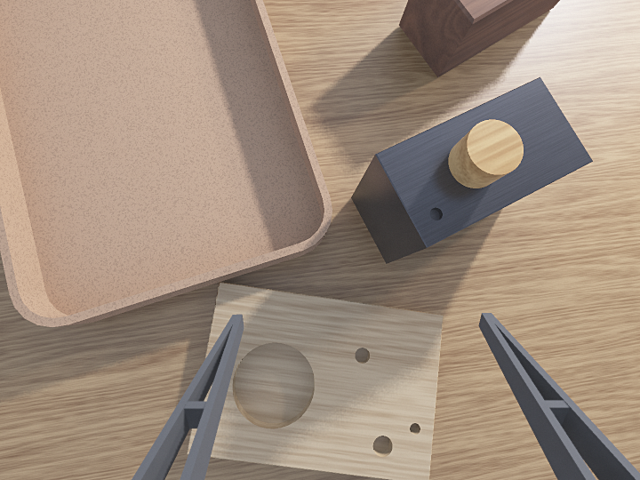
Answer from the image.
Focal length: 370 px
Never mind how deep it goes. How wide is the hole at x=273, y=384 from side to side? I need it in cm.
5
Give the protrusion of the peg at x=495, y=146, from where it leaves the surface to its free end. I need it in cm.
2
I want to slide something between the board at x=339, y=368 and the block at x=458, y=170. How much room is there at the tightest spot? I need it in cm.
3
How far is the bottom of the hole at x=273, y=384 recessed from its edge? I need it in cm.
1
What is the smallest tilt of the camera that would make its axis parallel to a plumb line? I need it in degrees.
10
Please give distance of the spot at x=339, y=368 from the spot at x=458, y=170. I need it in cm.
12
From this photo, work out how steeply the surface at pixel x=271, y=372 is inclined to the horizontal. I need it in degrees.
0
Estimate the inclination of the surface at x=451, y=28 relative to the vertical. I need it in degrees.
0
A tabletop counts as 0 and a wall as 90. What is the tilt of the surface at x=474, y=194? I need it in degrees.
0
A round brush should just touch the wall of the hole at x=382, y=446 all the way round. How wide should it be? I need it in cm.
1
